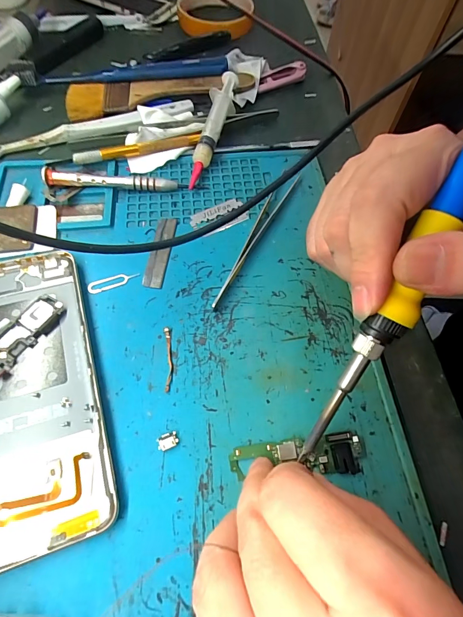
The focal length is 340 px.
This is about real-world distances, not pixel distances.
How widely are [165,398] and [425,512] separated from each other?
0.139 metres

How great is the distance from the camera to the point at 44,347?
0.195 metres

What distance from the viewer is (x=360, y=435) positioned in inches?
7.07

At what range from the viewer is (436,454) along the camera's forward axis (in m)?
0.176

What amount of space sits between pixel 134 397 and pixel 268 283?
10.6 cm

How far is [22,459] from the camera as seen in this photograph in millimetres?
167

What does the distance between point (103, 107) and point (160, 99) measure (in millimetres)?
49

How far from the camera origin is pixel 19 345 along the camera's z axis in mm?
191

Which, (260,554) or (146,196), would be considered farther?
(146,196)

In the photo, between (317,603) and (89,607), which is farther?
(89,607)

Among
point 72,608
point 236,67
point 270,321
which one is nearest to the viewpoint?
point 72,608

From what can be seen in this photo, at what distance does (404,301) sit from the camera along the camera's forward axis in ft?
0.451

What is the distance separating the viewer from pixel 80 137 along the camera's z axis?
27.9cm

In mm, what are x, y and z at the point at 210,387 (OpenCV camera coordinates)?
(-12, 44, 190)

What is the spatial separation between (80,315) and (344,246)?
0.154 metres

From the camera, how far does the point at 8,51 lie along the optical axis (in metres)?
0.321

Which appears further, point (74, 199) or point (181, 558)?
point (74, 199)

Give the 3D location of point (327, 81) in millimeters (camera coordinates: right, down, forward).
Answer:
(91, -215, 322)

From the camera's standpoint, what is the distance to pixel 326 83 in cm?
32.1

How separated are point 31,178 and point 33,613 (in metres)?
0.265

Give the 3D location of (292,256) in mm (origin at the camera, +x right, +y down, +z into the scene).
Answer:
(41, -35, 229)

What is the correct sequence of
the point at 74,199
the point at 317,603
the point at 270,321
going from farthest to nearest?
the point at 74,199 → the point at 270,321 → the point at 317,603
